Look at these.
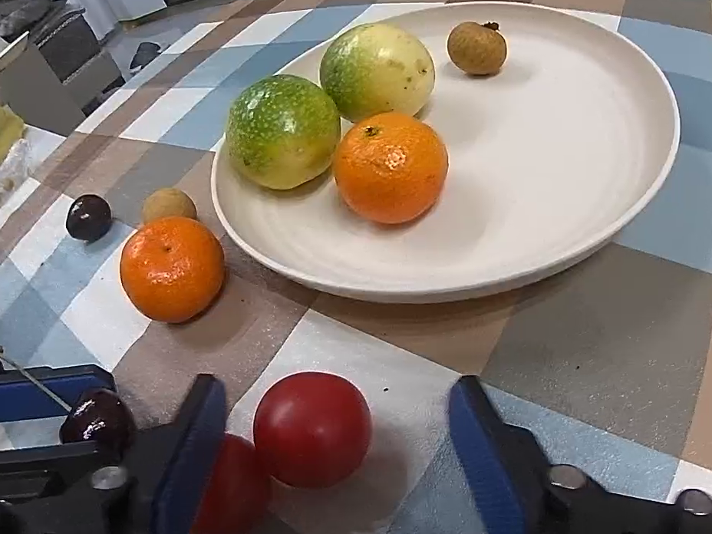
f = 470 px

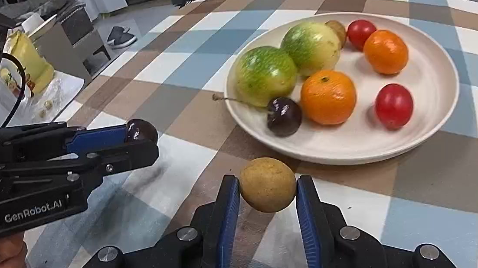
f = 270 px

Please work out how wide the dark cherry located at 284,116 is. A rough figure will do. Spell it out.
Three centimetres
